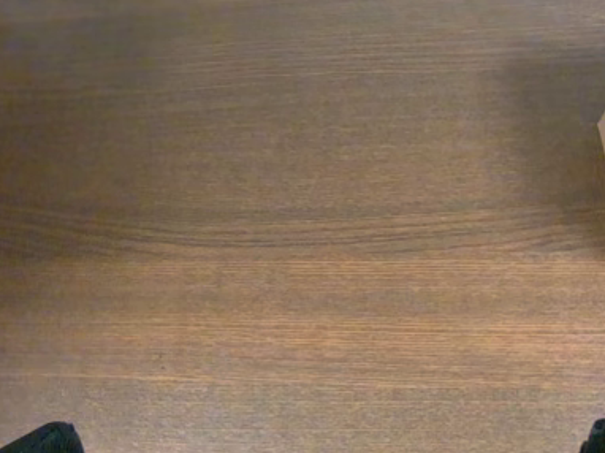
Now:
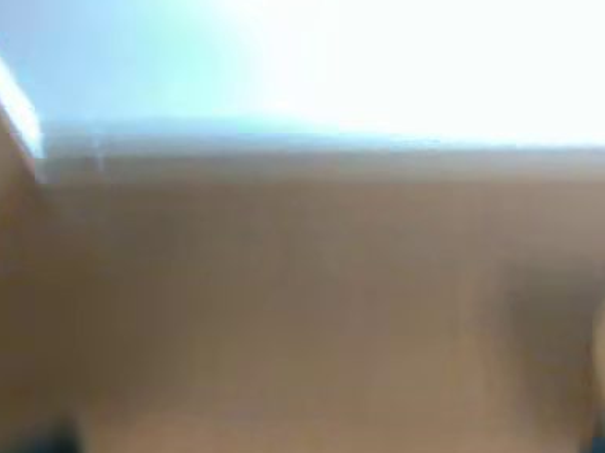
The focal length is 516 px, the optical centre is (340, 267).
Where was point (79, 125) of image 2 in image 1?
out of view
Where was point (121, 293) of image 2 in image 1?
[89, 119]
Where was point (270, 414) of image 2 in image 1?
[264, 230]
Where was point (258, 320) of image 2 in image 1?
[241, 134]
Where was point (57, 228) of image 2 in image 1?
[2, 51]
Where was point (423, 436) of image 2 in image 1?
[420, 238]
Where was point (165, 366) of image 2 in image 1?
[151, 192]
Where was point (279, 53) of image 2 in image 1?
out of view
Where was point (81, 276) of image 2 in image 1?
[42, 104]
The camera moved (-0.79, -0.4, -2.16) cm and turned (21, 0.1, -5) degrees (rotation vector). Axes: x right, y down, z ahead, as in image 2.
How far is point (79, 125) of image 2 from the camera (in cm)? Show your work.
In image 1: out of view, so can't triangulate
Depth ≈ 73.6 cm
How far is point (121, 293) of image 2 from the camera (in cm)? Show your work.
In image 1: (89, 119)
Lens distortion: small
With the camera's turn undone = (89, 119) rotated by (-21, -0.1, 5) degrees = (104, 291)
Shift in x = 104 - 121 = -17 px
Pixels from centre = 104 - 340 = -236 px
Depth = (focal length × move right - pixels from centre × move ahead) / shift = (516 × (-0.79) - (-236) × (-2.16)) / (-17) = (-407.64 - 509.76) / (-17) = -917.4 / (-17) = 54.0 cm
